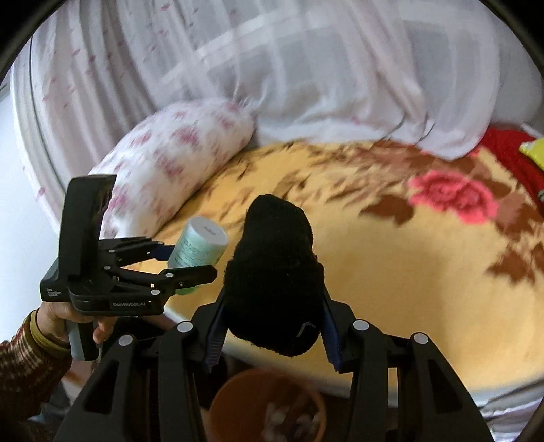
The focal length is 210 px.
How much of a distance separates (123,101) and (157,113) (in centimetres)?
34.0

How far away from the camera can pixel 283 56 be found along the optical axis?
1.543ft

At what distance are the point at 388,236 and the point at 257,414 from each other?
53.0 centimetres

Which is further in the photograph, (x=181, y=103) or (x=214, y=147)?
(x=181, y=103)

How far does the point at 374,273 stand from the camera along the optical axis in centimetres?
21.9

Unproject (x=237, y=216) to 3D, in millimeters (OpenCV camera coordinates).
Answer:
(-76, -41, 439)

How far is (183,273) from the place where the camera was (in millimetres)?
167

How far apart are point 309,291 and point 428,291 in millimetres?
168

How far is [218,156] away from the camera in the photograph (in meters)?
0.610

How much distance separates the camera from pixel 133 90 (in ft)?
2.207

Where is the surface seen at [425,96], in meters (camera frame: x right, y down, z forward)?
(0.391, -0.360, 0.340)

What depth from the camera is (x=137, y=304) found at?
120mm

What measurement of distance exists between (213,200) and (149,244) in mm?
341

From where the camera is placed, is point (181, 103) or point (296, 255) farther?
point (181, 103)

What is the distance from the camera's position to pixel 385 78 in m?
0.373

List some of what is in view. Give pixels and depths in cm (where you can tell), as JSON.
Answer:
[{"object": "orange bin", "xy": [269, 405]}, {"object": "black fuzzy sock", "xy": [275, 282], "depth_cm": 8.8}, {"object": "flowered pillow", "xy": [177, 160], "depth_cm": 47.8}]

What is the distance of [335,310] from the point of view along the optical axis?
9.0 cm

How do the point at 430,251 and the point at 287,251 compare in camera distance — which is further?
the point at 430,251
